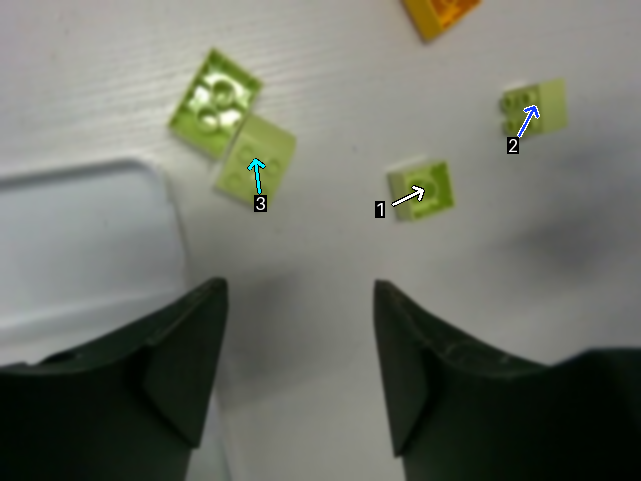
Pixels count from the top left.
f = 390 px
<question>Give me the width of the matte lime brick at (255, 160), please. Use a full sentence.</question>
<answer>The width of the matte lime brick at (255, 160) is 3.2 centimetres.</answer>
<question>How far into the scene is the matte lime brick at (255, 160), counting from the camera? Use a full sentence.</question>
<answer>The z-distance from the camera to the matte lime brick at (255, 160) is 21.5 centimetres.</answer>
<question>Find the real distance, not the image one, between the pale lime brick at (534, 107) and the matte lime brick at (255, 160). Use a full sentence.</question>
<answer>The actual distance between the pale lime brick at (534, 107) and the matte lime brick at (255, 160) is close to 18.2 centimetres.</answer>
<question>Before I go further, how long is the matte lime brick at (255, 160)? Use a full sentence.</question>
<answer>The maximum extent of the matte lime brick at (255, 160) is roughly 4.7 centimetres.</answer>
